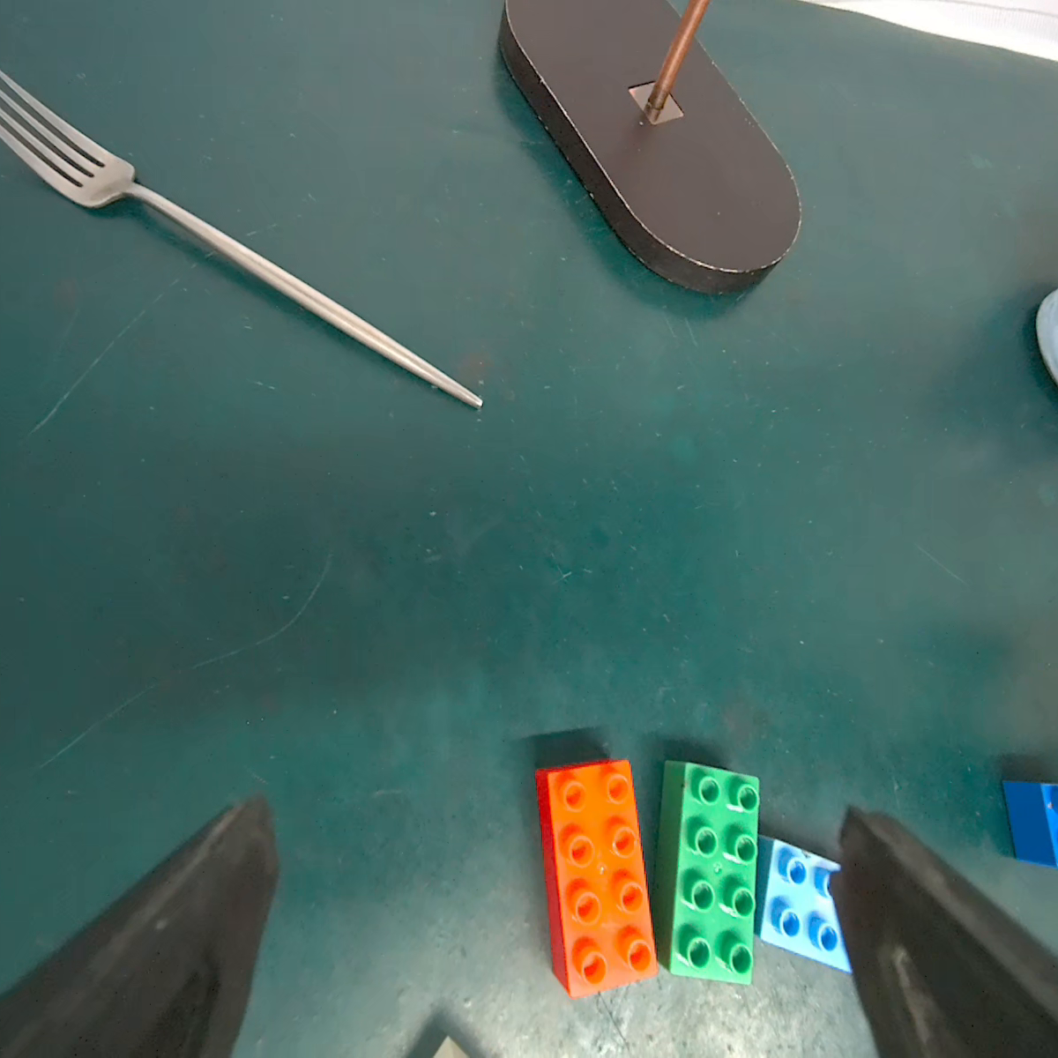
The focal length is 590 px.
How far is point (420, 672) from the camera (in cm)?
22.4
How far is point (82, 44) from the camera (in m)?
0.265
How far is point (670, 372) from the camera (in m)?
0.299
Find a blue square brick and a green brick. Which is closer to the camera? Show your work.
Blue square brick: at (1055, 813), depth ≈ 25.7 cm
Green brick: at (709, 802), depth ≈ 21.6 cm
Compare the depths: 21.6 < 25.7
Closer: green brick
